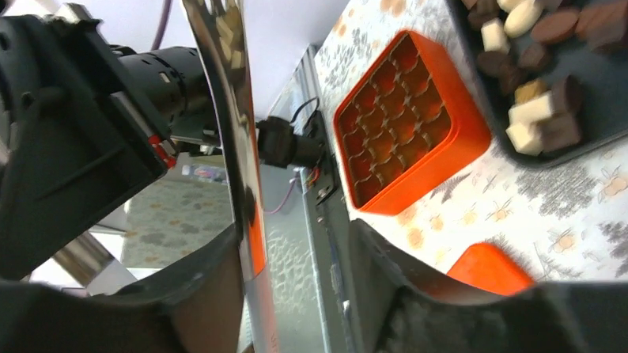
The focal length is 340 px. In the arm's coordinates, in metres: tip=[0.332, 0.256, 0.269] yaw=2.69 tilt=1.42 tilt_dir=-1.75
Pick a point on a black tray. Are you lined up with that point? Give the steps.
Black tray: at (603, 71)
Where the gripper would land if lowered straight down: (589, 263)
Offset right in the image ≈ 0.052 m
Offset up in the image ≈ 0.150 m
Image right, in the arm's axes = (cos(yaw), sin(yaw)) = (cos(2.69), sin(2.69)) = (-0.900, 0.436)
Image up, in the arm's axes = (-sin(yaw), cos(yaw)) = (-0.436, -0.900)
Move = offset right × image right + offset up × image up = 0.052 × (-0.900, 0.436) + 0.150 × (-0.436, -0.900) = (-0.112, -0.112) m
Target = tip + move = (0.332, 0.256) + (-0.112, -0.112) = (0.220, 0.144) m
Length of the move = √((-0.112)² + (-0.112)²) = 0.158 m
Lined up (within 0.02 m)? 0.158 ≥ 0.02, so no
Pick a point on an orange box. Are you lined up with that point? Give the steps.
Orange box: at (412, 132)
Where the gripper would land if lowered straight down: (589, 263)
Offset right in the image ≈ -0.126 m
Offset up in the image ≈ 0.171 m
Image right, in the arm's axes = (cos(yaw), sin(yaw)) = (cos(2.69), sin(2.69)) = (-0.900, 0.436)
Image up, in the arm's axes = (-sin(yaw), cos(yaw)) = (-0.436, -0.900)
Move = offset right × image right + offset up × image up = -0.126 × (-0.900, 0.436) + 0.171 × (-0.436, -0.900) = (0.039, -0.209) m
Target = tip + move = (0.332, 0.256) + (0.039, -0.209) = (0.371, 0.047) m
Length of the move = √(0.039² + (-0.209)²) = 0.213 m
Lined up (within 0.02 m)? 0.213 ≥ 0.02, so no
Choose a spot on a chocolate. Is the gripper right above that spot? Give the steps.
Chocolate: at (554, 28)
Where the gripper would land if lowered straight down: (589, 263)
Offset right in the image ≈ 0.036 m (measured in the arm's xy plane; from this camera angle, the point appears left of the landing spot)
Offset up in the image ≈ 0.202 m
Image right, in the arm's axes = (cos(yaw), sin(yaw)) = (cos(2.69), sin(2.69)) = (-0.900, 0.436)
Image up, in the arm's axes = (-sin(yaw), cos(yaw)) = (-0.436, -0.900)
Move = offset right × image right + offset up × image up = 0.036 × (-0.900, 0.436) + 0.202 × (-0.436, -0.900) = (-0.120, -0.166) m
Target = tip + move = (0.332, 0.256) + (-0.120, -0.166) = (0.212, 0.090) m
Length of the move = √((-0.120)² + (-0.166)²) = 0.205 m
Lined up (within 0.02 m)? 0.205 ≥ 0.02, so no
